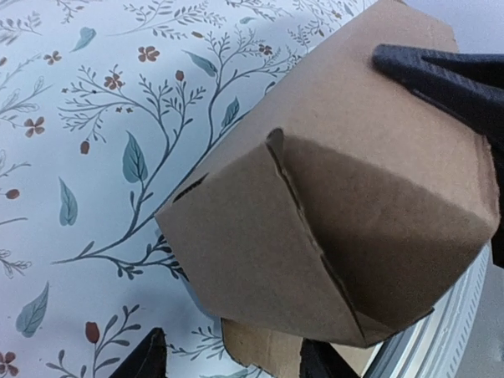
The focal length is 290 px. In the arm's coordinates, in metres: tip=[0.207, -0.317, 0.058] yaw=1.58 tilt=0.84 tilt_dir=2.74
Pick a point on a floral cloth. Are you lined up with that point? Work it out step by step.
Floral cloth: at (99, 100)
Spot straight below the gripper: (191, 324)
Error right in the picture ~ -0.067 m
Error up in the picture ~ 0.127 m
Picture right, in the arm's axes = (cos(yaw), sin(yaw)) = (cos(1.58), sin(1.58)) = (-0.009, 1.000)
Picture up, in the arm's axes = (-sin(yaw), cos(yaw)) = (-1.000, -0.009)
Move = error right * picture right + error up * picture up = -0.067 * (-0.009, 1.000) + 0.127 * (-1.000, -0.009) = (-0.126, -0.068) m
Target = tip + move = (0.207, -0.317) + (-0.126, -0.068) = (0.081, -0.385) m
Length of the move = sqrt((-0.126)**2 + (-0.068)**2) = 0.143 m
Lined up (within 0.02 m)? 0.143 >= 0.02, so no
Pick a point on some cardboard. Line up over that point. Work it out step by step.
Cardboard: at (345, 204)
Spot straight below the gripper: (191, 324)
Error right in the picture ~ -0.003 m
Error up in the picture ~ 0.036 m
Picture right, in the arm's axes = (cos(yaw), sin(yaw)) = (cos(1.58), sin(1.58)) = (-0.009, 1.000)
Picture up, in the arm's axes = (-sin(yaw), cos(yaw)) = (-1.000, -0.009)
Move = error right * picture right + error up * picture up = -0.003 * (-0.009, 1.000) + 0.036 * (-1.000, -0.009) = (-0.036, -0.003) m
Target = tip + move = (0.207, -0.317) + (-0.036, -0.003) = (0.171, -0.320) m
Length of the move = sqrt((-0.036)**2 + (-0.003)**2) = 0.036 m
Lined up before moving (within 0.02 m)? 0.036 >= 0.02, so no
